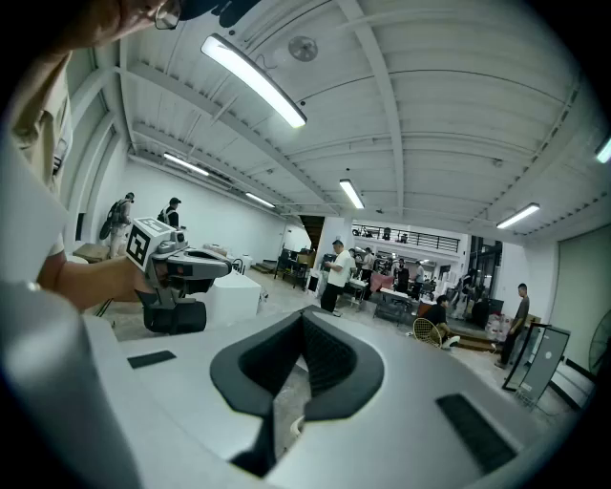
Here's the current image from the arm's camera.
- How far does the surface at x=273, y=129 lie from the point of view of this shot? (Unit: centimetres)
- Maybe 174.3 centimetres.
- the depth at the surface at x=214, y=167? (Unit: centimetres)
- The camera is 287.1 centimetres from the surface at x=214, y=167.
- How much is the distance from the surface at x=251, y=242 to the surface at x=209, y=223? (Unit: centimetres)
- Roughly 177.2 centimetres.
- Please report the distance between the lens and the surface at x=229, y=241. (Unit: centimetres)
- It's about 504.0 centimetres away.
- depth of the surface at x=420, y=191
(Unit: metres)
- The depth is 2.218 metres.
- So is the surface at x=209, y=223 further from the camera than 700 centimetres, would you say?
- nope
